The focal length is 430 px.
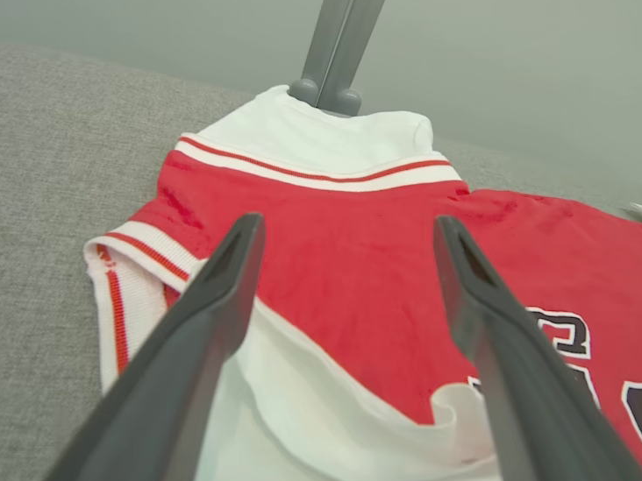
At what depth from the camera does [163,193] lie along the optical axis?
7.17 inches

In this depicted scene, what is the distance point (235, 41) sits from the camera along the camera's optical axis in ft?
1.756

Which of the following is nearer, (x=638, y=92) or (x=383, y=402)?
(x=383, y=402)

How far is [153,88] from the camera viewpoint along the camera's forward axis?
25.8cm

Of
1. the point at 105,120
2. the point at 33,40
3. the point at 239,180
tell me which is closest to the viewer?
the point at 239,180

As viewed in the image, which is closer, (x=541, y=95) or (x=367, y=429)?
(x=367, y=429)

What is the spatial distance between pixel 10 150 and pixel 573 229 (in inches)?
12.01

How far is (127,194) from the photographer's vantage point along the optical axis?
0.186 m

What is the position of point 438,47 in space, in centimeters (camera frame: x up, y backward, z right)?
(26.6, -55.8, 16.2)

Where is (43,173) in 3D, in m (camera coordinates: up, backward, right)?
(0.029, -0.181, -0.118)

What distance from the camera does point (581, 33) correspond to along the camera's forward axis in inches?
21.80

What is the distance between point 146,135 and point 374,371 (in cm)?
16.0

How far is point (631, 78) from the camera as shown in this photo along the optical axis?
61.2 cm

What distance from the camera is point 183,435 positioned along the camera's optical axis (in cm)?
6.6

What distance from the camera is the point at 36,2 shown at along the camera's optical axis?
48.3 cm

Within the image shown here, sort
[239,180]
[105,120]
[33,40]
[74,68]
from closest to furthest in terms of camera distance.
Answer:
[239,180], [105,120], [74,68], [33,40]

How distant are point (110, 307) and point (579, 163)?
0.813m

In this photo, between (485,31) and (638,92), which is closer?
(485,31)

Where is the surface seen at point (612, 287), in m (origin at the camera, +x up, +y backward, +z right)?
(-0.027, -0.235, 0.165)

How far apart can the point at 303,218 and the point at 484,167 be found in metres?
0.181

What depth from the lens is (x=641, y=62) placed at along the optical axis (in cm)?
59.3

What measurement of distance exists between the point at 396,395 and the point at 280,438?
4.8cm

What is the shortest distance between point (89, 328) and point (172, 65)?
0.500 metres
